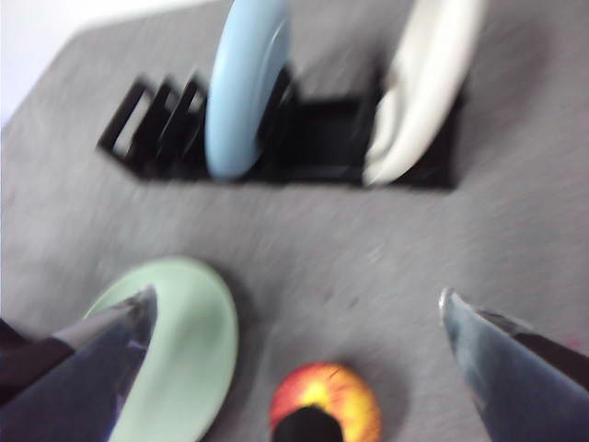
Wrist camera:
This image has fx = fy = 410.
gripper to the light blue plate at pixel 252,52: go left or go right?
left
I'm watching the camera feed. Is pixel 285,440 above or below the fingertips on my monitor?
below
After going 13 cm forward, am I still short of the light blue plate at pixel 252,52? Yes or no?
yes
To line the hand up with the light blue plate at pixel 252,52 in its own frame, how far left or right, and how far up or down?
3.8 cm to the left and 7.6 cm up
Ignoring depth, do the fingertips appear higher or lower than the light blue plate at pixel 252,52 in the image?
lower
